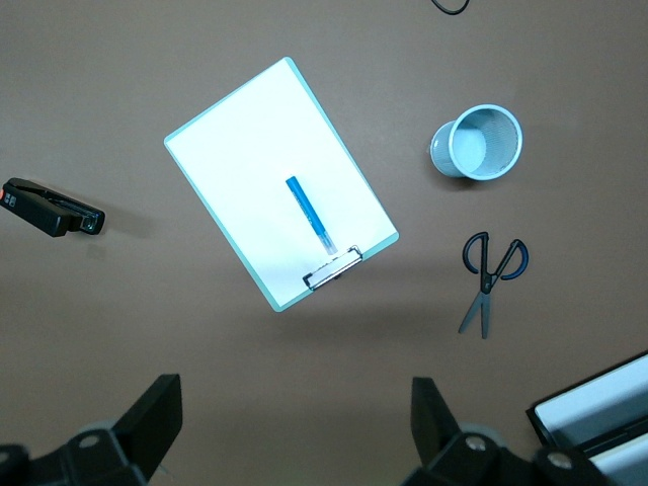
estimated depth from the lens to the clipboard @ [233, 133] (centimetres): 56.9
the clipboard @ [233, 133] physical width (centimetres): 22.3
